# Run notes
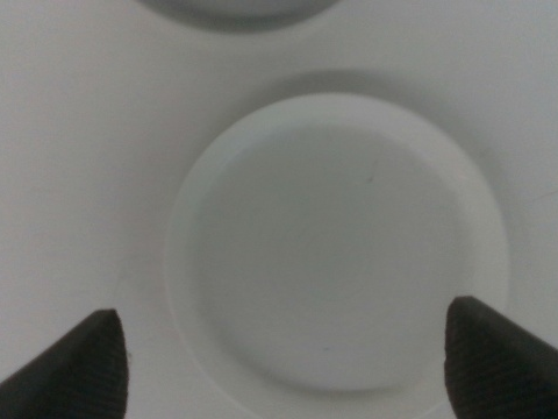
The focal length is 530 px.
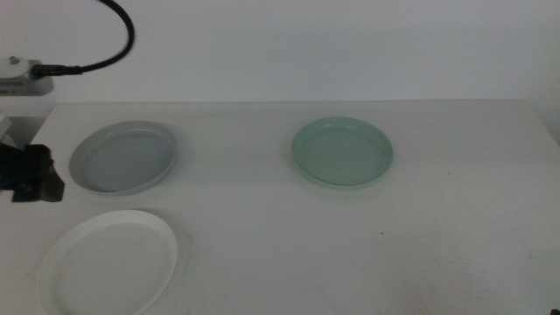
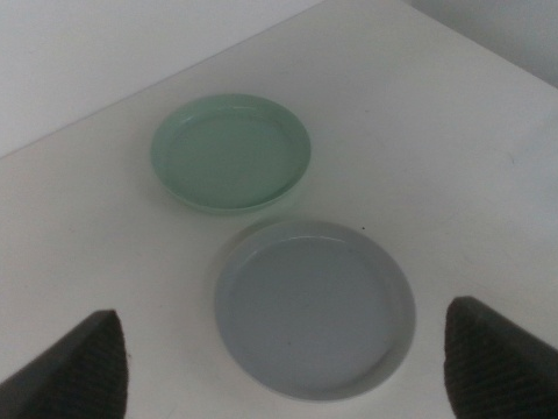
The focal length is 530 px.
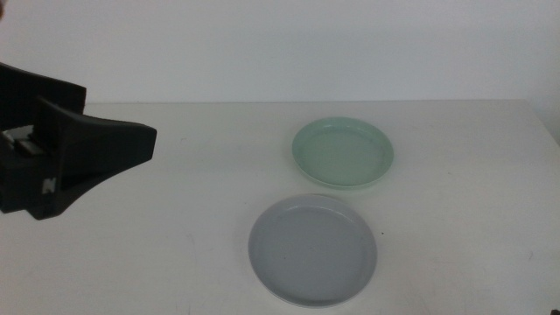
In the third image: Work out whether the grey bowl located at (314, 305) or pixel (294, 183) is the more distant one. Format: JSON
{"result": "pixel (294, 183)"}

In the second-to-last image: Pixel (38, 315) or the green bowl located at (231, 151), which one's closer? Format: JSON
{"result": "pixel (38, 315)"}

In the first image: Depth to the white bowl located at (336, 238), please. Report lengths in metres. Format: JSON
{"result_m": 0.305}

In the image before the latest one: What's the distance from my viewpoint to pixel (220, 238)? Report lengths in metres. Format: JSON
{"result_m": 0.577}

